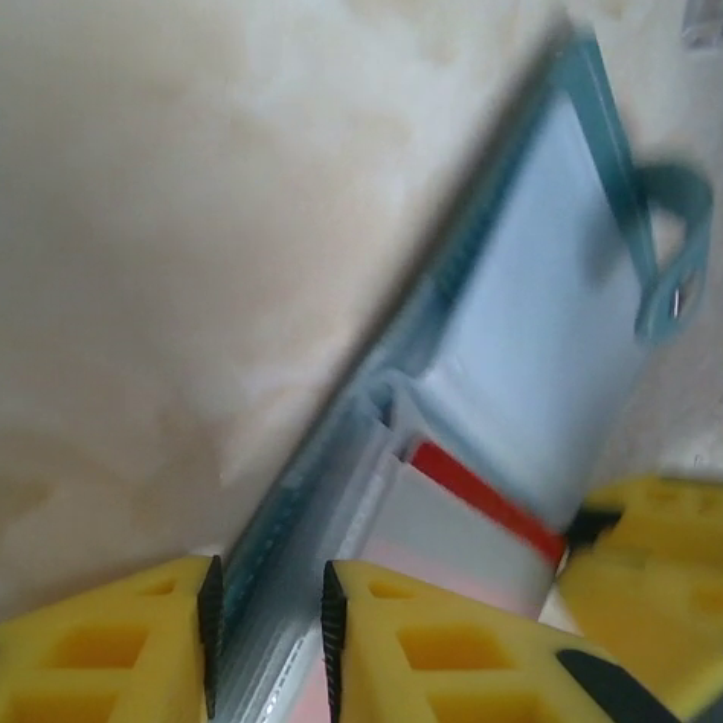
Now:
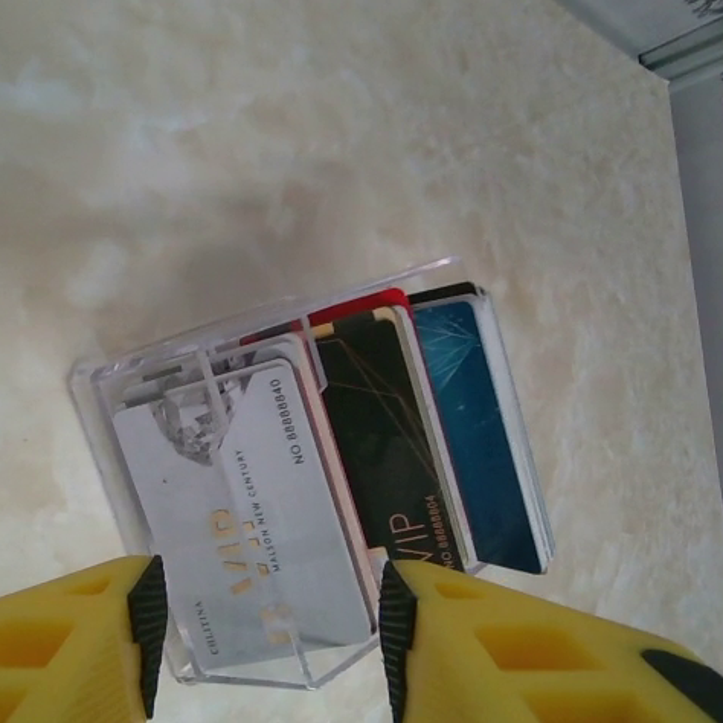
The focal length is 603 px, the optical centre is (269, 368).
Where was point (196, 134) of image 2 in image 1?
out of view
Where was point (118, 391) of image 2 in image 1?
out of view
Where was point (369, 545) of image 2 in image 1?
out of view
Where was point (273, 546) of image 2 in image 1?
out of view
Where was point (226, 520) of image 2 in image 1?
out of view
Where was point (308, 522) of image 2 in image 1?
out of view
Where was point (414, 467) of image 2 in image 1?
out of view
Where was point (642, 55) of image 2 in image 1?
out of view
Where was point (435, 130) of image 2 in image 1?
out of view
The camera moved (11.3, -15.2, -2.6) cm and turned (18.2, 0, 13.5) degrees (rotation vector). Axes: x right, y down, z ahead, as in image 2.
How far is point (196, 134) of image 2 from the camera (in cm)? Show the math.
Same point in image 1: out of view, so can't triangulate
Estimated depth ≈ 21.6 cm
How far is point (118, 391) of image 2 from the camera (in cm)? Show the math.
Same point in image 1: out of view, so can't triangulate
Estimated depth ≈ 17.7 cm
